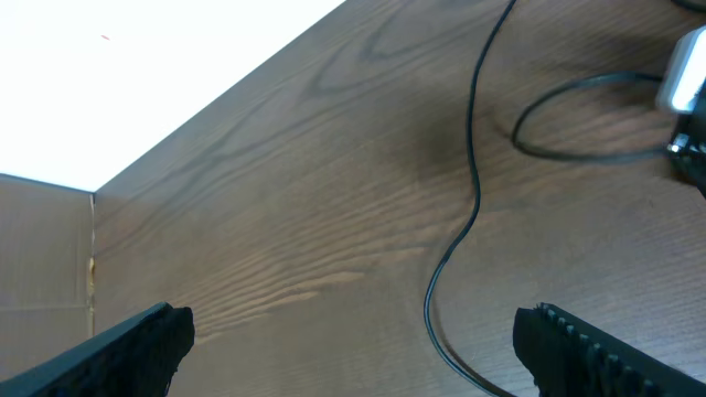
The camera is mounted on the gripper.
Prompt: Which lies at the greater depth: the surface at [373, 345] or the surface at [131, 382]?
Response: the surface at [373, 345]

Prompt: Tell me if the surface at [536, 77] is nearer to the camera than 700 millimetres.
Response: yes

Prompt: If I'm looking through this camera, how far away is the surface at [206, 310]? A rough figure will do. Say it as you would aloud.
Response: four hundred eighty millimetres

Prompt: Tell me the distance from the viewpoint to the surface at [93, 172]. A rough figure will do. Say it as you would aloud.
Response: six hundred forty-seven millimetres

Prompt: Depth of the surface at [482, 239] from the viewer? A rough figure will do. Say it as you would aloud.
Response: three hundred thirty-one millimetres

